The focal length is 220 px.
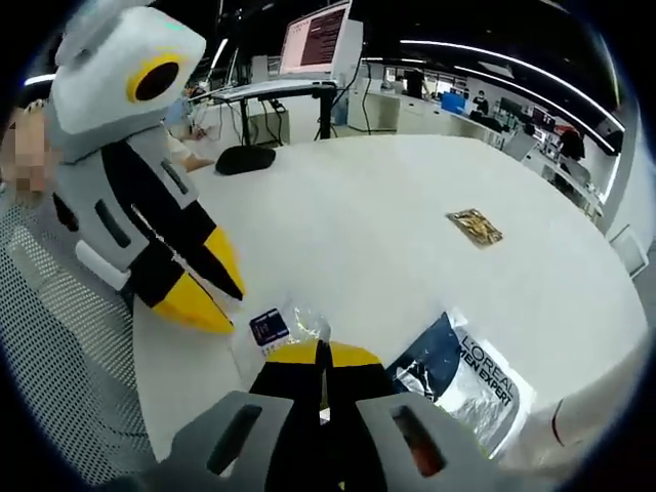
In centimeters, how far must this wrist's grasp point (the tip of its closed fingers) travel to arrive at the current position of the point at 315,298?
3.5

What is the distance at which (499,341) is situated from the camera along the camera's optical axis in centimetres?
11.5

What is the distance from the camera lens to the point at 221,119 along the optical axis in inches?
51.32

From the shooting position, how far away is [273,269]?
0.170 meters

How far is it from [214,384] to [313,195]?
220 millimetres

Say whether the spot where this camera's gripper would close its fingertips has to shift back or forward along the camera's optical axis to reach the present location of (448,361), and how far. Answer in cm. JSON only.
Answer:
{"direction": "back", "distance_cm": 2.0}

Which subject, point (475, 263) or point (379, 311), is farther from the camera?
point (475, 263)

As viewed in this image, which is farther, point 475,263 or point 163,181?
point 475,263

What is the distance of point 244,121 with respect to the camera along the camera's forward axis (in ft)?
4.014

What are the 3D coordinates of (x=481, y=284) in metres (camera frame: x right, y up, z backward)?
(0.142, -0.034, -0.157)

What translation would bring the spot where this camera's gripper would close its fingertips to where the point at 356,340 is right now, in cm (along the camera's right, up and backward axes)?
(0.9, -0.4, 0.0)

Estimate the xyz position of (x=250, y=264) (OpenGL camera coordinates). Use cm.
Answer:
(-6.2, -1.5, -17.3)

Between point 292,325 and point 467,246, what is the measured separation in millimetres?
190

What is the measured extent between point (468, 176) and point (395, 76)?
5083 millimetres

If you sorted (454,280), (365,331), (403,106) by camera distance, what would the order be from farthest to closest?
(403,106) > (454,280) > (365,331)

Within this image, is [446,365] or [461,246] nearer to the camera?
[446,365]

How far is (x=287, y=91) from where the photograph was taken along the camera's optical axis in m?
0.382

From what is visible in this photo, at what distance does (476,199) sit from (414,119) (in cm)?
259.8

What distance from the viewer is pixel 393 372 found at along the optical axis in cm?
10.7

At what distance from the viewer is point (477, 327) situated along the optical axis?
12.7 centimetres

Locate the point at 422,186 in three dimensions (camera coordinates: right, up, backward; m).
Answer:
(0.145, 0.090, -0.289)

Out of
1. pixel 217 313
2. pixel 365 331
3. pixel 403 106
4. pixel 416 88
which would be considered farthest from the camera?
pixel 416 88

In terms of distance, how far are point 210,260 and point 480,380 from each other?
192mm

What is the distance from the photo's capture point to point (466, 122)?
178.9 centimetres

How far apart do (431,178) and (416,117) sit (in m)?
2.556

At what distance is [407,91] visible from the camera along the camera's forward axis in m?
2.870

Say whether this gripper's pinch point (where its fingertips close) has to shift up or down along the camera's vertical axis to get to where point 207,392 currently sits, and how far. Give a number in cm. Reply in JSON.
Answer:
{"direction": "down", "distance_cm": 3.3}
